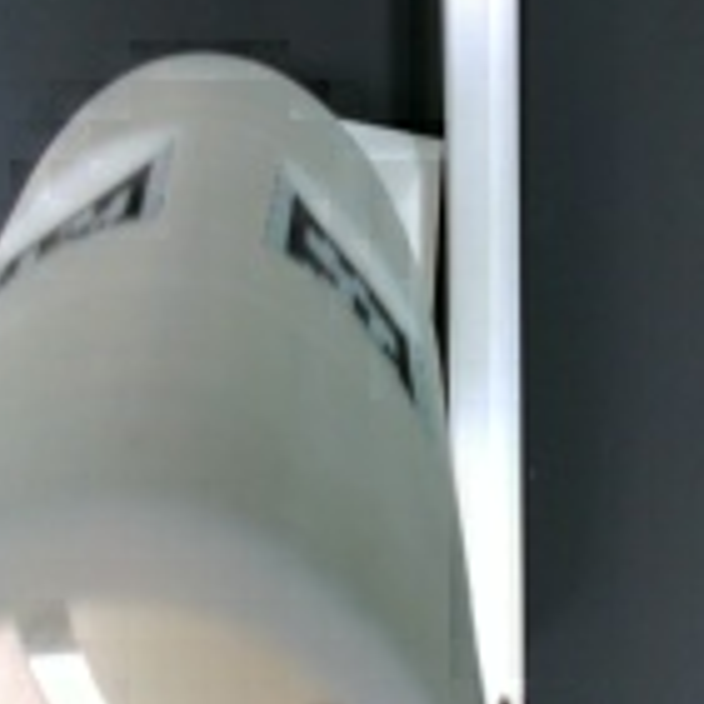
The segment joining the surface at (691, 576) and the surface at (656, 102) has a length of nine centimetres.
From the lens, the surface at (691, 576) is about twenty-seven centimetres away.
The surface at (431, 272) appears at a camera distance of twenty-five centimetres.
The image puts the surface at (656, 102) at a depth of twenty-six centimetres.
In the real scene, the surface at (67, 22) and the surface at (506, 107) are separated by fourteen centimetres, point to point.
